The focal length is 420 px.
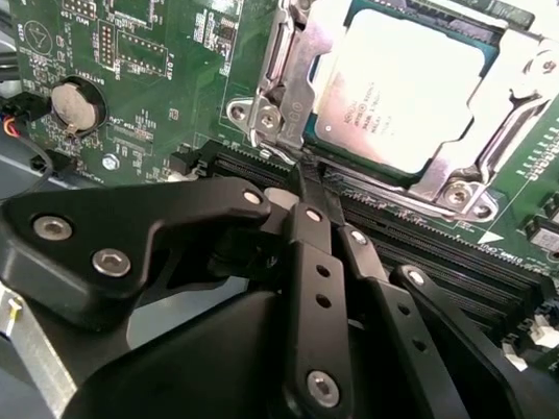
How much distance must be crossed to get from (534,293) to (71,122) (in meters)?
0.193

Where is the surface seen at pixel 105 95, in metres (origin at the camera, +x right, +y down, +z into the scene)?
(-0.069, -0.046, 0.165)

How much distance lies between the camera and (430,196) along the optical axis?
0.467ft

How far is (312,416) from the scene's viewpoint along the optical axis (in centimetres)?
5.7

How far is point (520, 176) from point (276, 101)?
85mm

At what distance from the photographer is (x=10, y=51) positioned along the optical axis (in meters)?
0.184

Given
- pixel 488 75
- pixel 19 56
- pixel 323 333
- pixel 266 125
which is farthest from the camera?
pixel 19 56

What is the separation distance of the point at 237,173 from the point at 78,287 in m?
0.102

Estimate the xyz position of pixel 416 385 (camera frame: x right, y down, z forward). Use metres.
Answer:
(0.024, 0.030, 0.071)

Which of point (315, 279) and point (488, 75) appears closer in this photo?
point (315, 279)

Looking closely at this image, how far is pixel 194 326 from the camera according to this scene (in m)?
0.071

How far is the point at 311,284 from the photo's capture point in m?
0.085

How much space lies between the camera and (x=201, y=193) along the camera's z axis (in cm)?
10.1

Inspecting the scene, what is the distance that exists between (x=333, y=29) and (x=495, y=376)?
9.9cm

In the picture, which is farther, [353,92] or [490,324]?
[490,324]

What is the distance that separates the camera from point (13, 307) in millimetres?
70

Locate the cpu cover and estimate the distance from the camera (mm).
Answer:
(545,63), 110 mm

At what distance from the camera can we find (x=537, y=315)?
0.150 m
